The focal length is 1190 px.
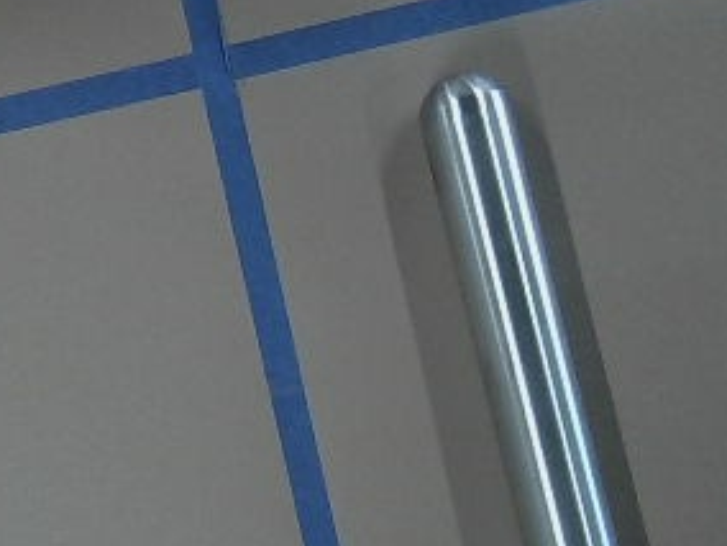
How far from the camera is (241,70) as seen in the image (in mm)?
335

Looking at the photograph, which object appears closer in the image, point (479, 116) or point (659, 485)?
point (479, 116)

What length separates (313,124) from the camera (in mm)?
338

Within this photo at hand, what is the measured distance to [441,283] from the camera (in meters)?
0.342

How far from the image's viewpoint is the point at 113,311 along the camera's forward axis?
1.084 ft

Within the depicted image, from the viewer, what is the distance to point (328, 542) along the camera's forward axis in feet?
1.106

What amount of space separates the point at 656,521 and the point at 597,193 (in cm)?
9.5

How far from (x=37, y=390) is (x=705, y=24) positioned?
21.3cm

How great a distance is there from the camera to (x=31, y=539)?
0.327 metres

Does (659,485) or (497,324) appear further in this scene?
(659,485)

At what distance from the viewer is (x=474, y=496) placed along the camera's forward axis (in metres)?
0.343

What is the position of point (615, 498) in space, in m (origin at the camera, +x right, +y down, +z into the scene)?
(0.071, 0.064, 0.348)

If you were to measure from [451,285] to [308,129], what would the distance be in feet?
0.196

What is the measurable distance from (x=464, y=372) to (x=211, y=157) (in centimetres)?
9.4

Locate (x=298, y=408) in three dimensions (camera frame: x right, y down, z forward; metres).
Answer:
(-0.018, 0.038, 0.337)

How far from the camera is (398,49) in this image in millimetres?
341

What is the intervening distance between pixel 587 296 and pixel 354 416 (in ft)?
0.242

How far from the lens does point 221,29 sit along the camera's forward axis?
33.5 cm

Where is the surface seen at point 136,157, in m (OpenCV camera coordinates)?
(-0.063, -0.032, 0.332)

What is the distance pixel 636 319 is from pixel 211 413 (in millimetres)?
123
